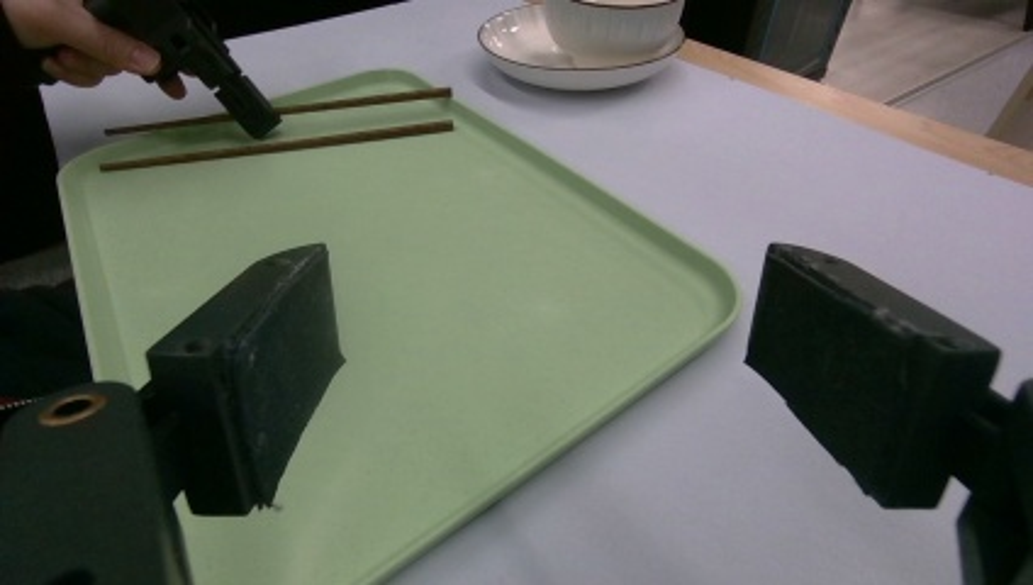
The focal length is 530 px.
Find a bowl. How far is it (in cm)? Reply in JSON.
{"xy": [605, 30], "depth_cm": 41.7}
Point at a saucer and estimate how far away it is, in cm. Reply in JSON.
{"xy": [529, 40], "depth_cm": 51.2}
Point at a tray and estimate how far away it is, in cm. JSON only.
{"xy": [529, 303], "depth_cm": 26.1}
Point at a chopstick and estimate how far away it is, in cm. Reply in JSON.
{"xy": [439, 91], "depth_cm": 41.2}
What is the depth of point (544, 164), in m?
0.346
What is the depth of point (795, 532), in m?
0.181
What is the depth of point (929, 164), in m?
0.351
